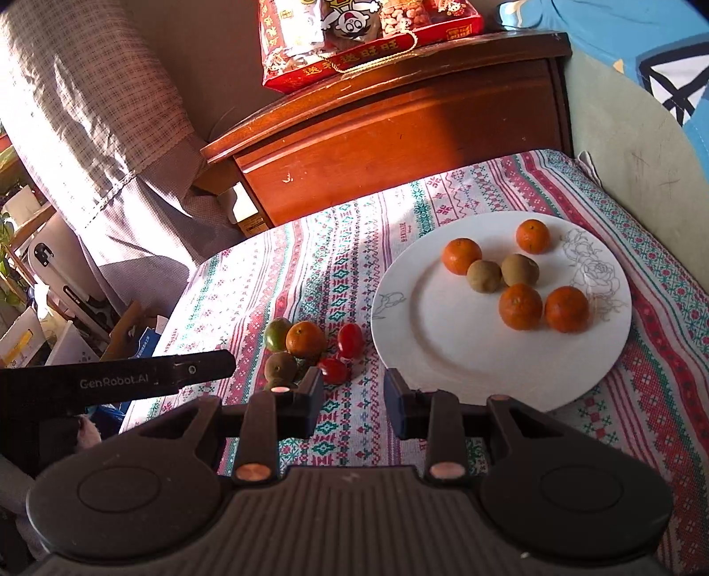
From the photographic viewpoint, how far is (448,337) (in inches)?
9.08

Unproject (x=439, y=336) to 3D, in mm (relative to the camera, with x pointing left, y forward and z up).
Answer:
(-65, 235, -28)

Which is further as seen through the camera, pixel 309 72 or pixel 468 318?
pixel 309 72

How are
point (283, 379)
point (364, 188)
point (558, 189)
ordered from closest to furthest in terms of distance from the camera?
point (283, 379), point (558, 189), point (364, 188)

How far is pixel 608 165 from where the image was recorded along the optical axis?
258 millimetres

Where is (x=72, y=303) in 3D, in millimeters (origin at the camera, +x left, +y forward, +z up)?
(719, 630, -15)

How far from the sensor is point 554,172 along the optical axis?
31.5 cm

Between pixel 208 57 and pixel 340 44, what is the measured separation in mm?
414

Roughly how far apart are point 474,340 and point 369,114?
0.288 m

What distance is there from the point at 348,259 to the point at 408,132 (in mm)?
178

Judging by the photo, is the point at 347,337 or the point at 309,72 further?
the point at 309,72

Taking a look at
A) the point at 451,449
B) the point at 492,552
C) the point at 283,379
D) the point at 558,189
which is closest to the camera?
the point at 492,552

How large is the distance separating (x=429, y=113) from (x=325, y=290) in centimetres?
24.2

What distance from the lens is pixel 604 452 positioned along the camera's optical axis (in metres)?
0.050

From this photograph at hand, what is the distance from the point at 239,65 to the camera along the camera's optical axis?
636mm

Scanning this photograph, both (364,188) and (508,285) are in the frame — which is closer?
(508,285)

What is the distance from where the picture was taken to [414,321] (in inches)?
9.88

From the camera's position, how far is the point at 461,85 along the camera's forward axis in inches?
12.09

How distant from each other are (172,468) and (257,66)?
2.842ft

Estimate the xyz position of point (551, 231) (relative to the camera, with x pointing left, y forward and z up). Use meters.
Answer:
(-0.178, 0.249, 0.058)

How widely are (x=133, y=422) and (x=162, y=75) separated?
2.431 feet

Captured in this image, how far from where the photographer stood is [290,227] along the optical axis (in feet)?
1.435

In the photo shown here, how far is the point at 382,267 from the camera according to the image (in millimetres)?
325
